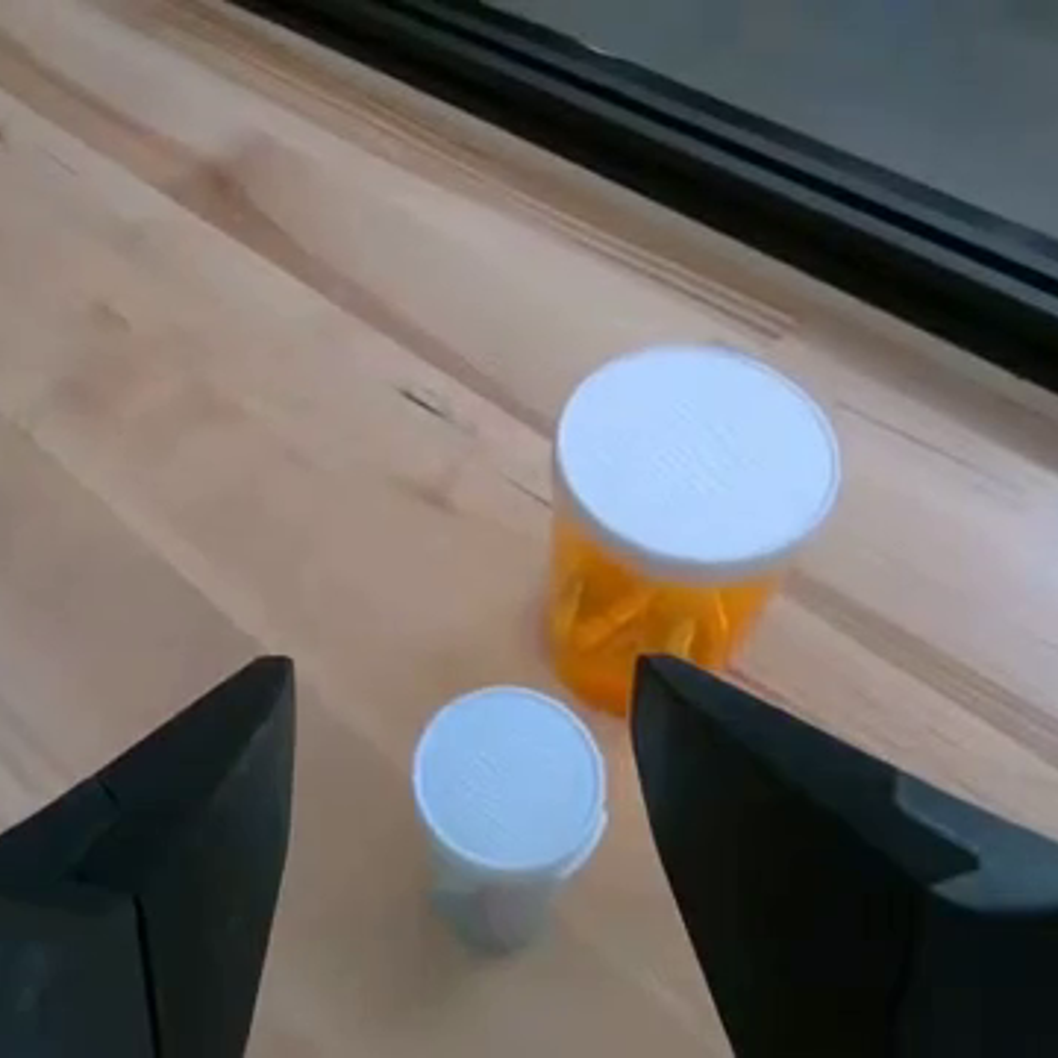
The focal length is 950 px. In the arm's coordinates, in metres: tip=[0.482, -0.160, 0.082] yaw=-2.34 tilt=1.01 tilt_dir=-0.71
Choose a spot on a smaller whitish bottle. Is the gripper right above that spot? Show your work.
Smaller whitish bottle: at (512, 800)
Spot straight below the gripper: (483, 776)
Error right in the picture ≈ 0.003 m
Error up in the picture ≈ -0.004 m
Picture right, in the arm's axes = (cos(yaw), sin(yaw)) = (cos(-2.34), sin(-2.34)) = (-0.696, -0.718)
Picture up, in the arm's axes = (-sin(yaw), cos(yaw)) = (0.718, -0.696)
Move = error right · picture right + error up · picture up = 0.003 · (-0.696, -0.718) + (-0.004) · (0.718, -0.696) = (-0.005, 0.001) m
Goal = tip + move = (0.482, -0.160) + (-0.005, 0.001) = (0.477, -0.159) m
Length of the move = √((-0.005)² + 0.001²) = 0.005 m
Lined up (within 0.02 m)? 0.005 < 0.02, so yes
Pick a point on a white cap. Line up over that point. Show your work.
White cap: at (692, 530)
Spot straight below the gripper: (483, 776)
Error right in the picture ≈ 0.034 m
Error up in the picture ≈ 0.036 m
Picture right, in the arm's axes = (cos(yaw), sin(yaw)) = (cos(-2.34), sin(-2.34)) = (-0.696, -0.718)
Picture up, in the arm's axes = (-sin(yaw), cos(yaw)) = (0.718, -0.696)
Move = error right · picture right + error up · picture up = 0.034 · (-0.696, -0.718) + 0.036 · (0.718, -0.696) = (0.002, -0.049) m
Goal = tip + move = (0.482, -0.160) + (0.002, -0.049) = (0.484, -0.209) m
Length of the move = √(0.002² + (-0.049)²) = 0.049 m
Already lined up (within 0.02 m)? 0.049 ≥ 0.02, so no
